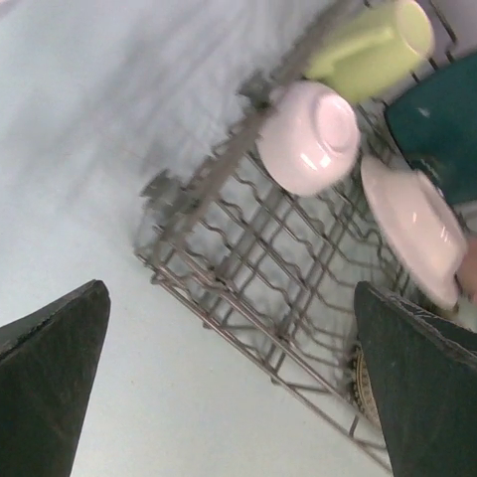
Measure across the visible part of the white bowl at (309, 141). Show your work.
Real size: about 9.9 cm
Edges: (290, 191), (330, 88)
Apparent size = sqrt((330 - 290)^2 + (191 - 88)^2) = 110 px
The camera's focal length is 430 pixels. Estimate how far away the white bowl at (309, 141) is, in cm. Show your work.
Depth = focal length * real size / apparent size = 430 * 9.9 / 110 = 38.7 cm
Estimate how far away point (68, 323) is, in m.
0.113
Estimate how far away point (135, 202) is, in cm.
33.8
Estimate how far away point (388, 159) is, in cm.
52.8
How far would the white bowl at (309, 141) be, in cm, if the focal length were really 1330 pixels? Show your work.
Depth = focal length * real size / apparent size = 1330 * 9.9 / 110 = 119.7 cm
